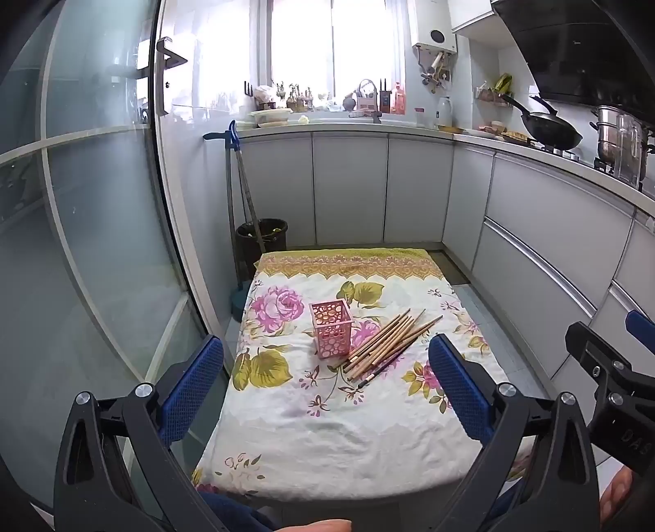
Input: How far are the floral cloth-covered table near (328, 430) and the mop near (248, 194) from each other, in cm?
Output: 81.2
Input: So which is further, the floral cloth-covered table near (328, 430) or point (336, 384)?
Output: point (336, 384)
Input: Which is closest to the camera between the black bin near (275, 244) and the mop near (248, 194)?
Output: mop
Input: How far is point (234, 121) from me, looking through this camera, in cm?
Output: 75.5
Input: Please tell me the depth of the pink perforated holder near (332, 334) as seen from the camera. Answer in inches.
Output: 18.8
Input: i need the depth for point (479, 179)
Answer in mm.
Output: 1014
